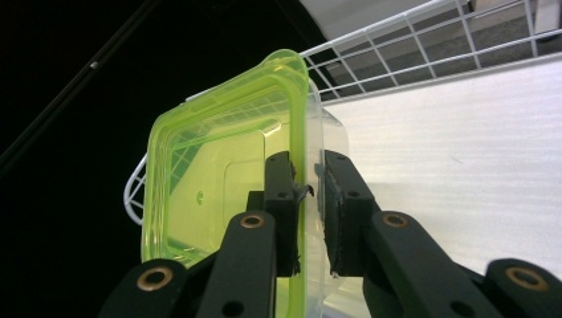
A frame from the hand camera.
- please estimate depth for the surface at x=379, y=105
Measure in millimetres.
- 209mm.
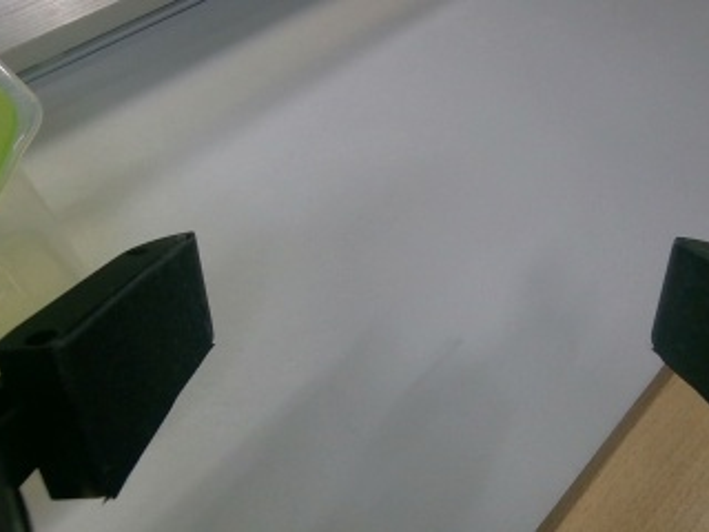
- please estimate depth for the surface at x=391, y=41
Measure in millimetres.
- 214mm.
